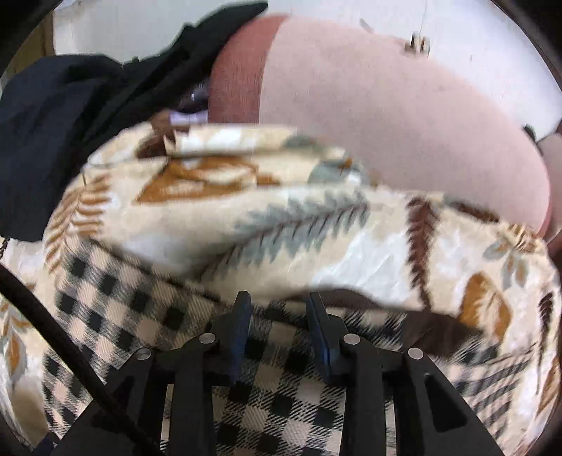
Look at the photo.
(1) For this image, determine the depth of pixel [372, 272]. Report lengths in m. Answer in JSON.
Solution: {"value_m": 0.184}
(2) Which one's further back, pixel [129, 236] or pixel [175, 156]? Answer in JSON.
Solution: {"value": "pixel [175, 156]"}
(3) which one is more distant pixel [161, 173] or pixel [142, 232]
Answer in JSON.
Solution: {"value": "pixel [161, 173]"}
(4) In the actual world, pixel [129, 236] is how far from pixel [161, 173], in m? Answer in JSON.
Solution: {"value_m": 0.083}
(5) Camera distance of pixel [377, 119], in m? Answer in JSON.
Solution: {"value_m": 0.213}
